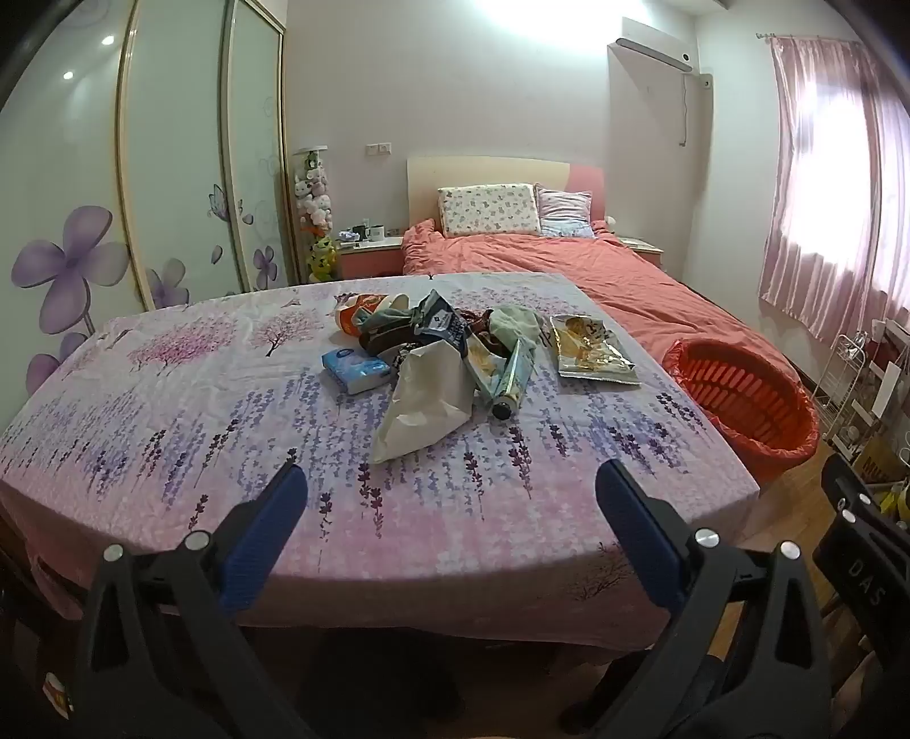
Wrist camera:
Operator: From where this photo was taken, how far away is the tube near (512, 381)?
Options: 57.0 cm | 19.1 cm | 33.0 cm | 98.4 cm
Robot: 33.0 cm
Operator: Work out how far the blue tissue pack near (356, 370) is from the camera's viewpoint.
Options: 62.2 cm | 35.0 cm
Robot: 35.0 cm
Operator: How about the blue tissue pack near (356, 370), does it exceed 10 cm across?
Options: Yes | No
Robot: No
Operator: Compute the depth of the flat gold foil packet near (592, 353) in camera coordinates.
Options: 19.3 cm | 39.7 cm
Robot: 39.7 cm
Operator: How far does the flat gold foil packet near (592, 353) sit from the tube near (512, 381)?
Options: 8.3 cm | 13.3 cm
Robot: 13.3 cm
